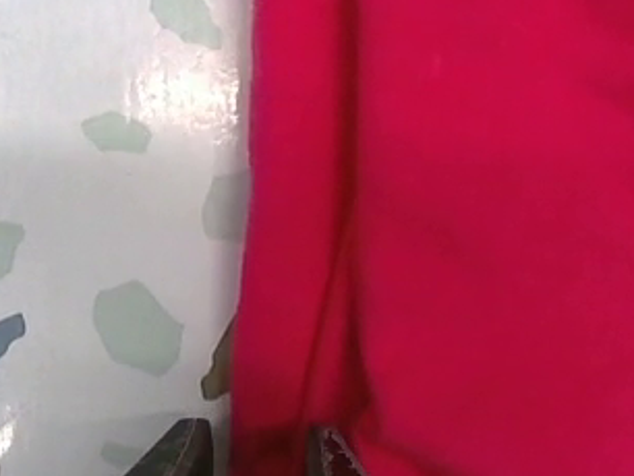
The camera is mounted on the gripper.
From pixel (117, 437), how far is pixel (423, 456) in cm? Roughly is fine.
around 6cm
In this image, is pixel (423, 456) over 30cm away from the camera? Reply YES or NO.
NO
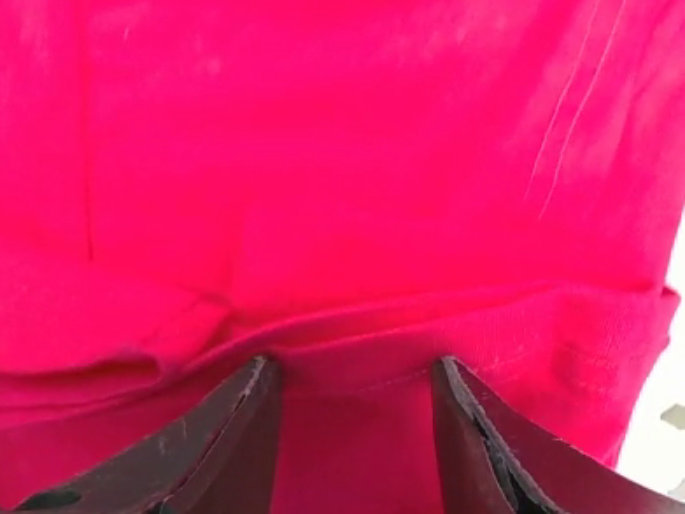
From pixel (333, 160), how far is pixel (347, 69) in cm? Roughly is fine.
around 2cm
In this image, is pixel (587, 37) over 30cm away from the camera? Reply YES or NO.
NO
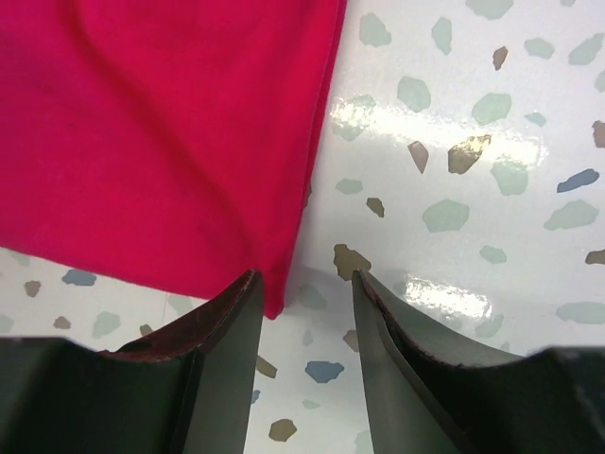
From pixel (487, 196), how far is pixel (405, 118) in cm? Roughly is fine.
around 5cm
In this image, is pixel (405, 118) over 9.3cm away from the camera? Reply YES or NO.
YES
